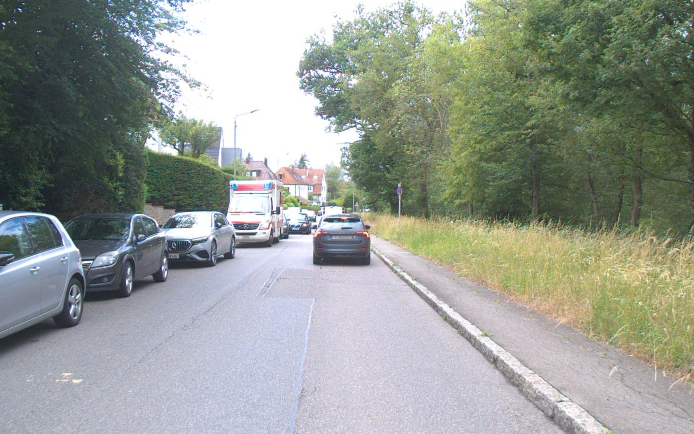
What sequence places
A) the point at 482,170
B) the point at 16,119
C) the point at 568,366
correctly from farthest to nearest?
the point at 482,170 → the point at 16,119 → the point at 568,366

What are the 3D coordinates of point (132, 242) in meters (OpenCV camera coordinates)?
(-3.98, 0.45, 11.96)

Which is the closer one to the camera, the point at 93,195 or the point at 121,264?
the point at 121,264

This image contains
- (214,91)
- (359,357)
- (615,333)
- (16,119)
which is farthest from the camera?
(214,91)

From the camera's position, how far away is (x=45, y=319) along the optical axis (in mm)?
7607

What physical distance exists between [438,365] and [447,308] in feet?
10.9

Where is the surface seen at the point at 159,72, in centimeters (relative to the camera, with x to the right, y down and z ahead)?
(-484, -354, 1660)

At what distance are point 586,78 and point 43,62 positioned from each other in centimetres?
1174

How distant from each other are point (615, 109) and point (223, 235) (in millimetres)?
11396

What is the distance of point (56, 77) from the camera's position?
1646cm

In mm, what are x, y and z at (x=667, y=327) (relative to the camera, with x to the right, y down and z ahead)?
(3198, 1048, 6445)

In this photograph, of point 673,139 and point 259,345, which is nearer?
point 259,345

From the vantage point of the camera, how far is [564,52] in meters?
12.4

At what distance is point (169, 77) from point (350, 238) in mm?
6453

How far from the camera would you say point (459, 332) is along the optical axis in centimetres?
851

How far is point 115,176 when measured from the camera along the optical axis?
2027 centimetres

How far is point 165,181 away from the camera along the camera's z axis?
38.5 m

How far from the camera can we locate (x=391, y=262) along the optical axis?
744 inches

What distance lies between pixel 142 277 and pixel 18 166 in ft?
15.3

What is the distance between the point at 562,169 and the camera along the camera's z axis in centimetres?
2723

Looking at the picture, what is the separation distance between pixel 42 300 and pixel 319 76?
175ft

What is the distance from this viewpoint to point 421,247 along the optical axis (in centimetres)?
2278
